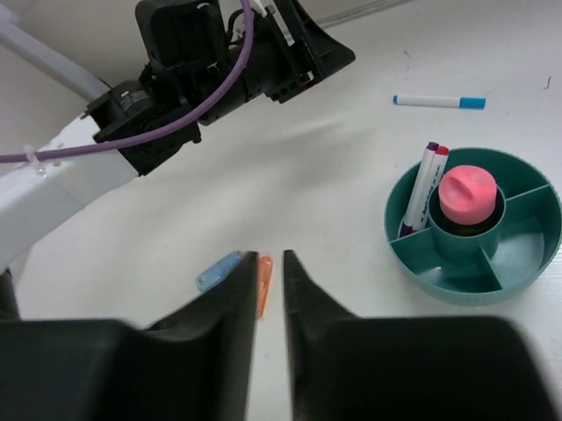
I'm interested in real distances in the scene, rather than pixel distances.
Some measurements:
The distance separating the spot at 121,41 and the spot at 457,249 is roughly 856 millimetres.
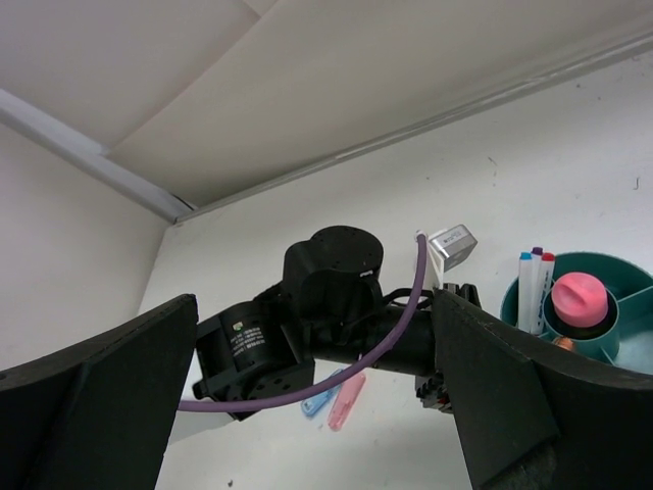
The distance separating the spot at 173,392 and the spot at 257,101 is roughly 727 millimetres.
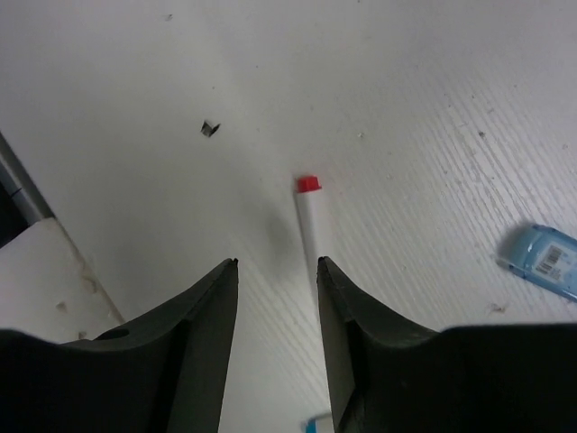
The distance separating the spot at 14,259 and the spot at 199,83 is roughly 150 millimetres.
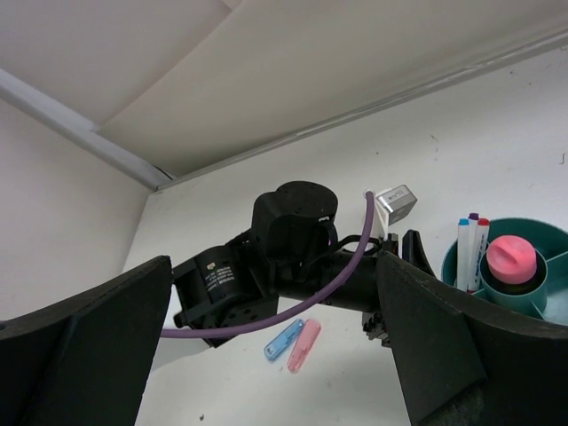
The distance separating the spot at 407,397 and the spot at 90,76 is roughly 944 millimetres.
